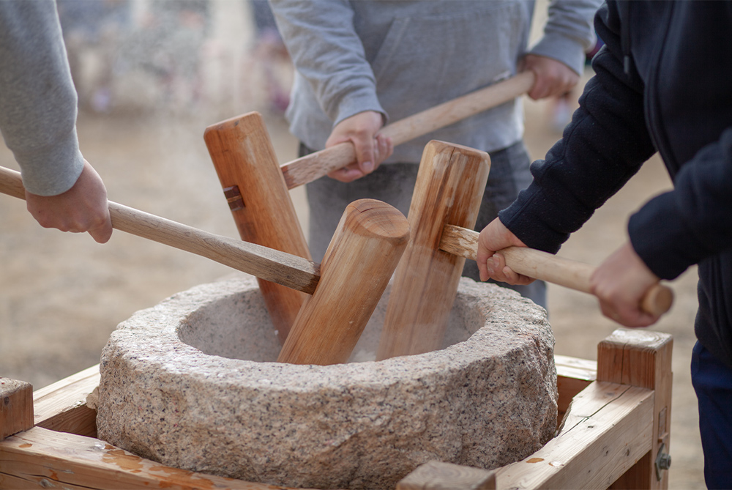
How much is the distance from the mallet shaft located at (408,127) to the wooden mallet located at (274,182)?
0.28 metres

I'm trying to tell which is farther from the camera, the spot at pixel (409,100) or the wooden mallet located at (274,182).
the spot at pixel (409,100)

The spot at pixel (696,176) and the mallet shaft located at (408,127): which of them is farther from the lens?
the mallet shaft located at (408,127)

